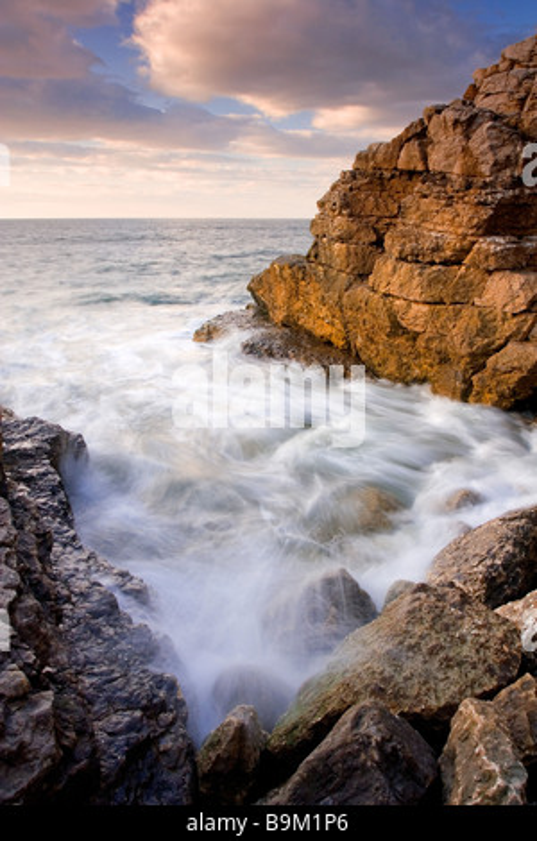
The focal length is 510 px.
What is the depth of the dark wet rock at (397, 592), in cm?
433.8
